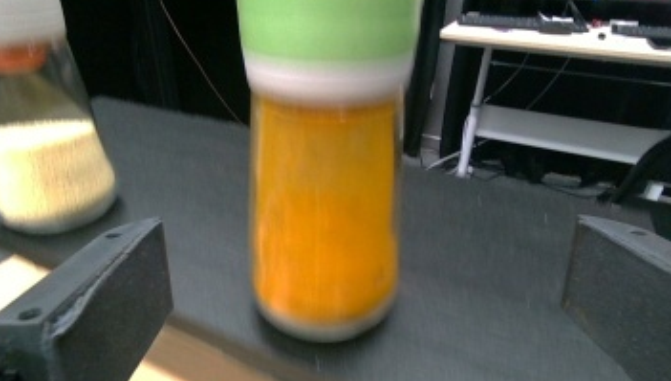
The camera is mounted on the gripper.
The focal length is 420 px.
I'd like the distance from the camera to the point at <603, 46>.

1.65 meters

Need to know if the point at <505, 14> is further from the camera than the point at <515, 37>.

Yes

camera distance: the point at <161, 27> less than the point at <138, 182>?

No

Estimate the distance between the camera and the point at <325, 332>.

0.19 meters

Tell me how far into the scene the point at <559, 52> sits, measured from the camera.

1.68 meters

